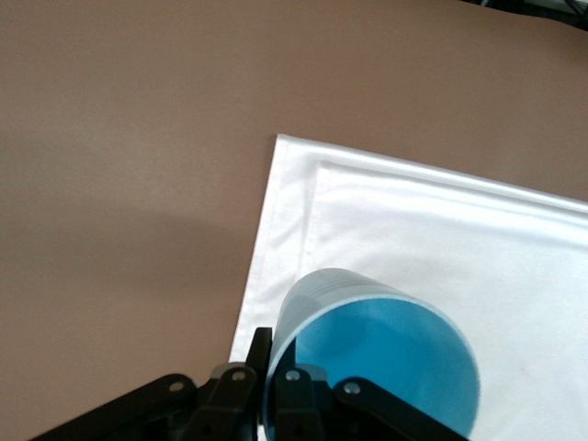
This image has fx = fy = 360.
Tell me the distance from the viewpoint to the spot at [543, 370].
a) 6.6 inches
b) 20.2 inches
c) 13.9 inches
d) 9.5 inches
c
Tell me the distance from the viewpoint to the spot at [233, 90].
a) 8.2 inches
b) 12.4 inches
b
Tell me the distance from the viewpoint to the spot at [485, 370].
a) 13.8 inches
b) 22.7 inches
a
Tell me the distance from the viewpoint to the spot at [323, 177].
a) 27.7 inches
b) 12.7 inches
b
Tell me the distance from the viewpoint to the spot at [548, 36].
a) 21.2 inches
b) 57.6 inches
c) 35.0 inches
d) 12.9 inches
d
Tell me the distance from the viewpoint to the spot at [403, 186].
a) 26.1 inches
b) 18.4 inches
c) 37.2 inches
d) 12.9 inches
d
